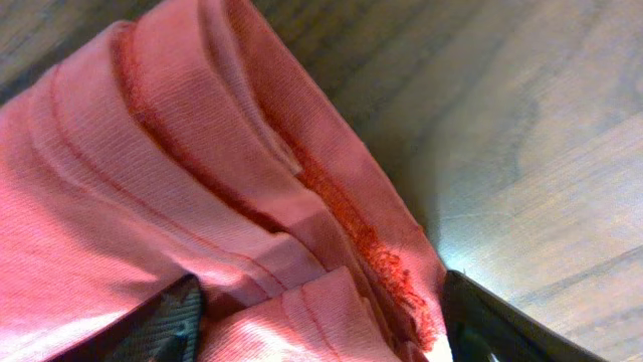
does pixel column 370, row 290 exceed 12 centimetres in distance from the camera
no
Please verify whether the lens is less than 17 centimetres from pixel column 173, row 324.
yes
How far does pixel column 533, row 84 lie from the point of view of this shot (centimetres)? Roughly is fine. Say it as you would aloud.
eight centimetres
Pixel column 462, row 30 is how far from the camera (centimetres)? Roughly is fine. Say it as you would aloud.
eight centimetres
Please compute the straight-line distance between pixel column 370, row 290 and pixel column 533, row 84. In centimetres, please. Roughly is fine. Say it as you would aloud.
seven centimetres
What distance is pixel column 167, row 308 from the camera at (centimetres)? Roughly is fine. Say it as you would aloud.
seven centimetres
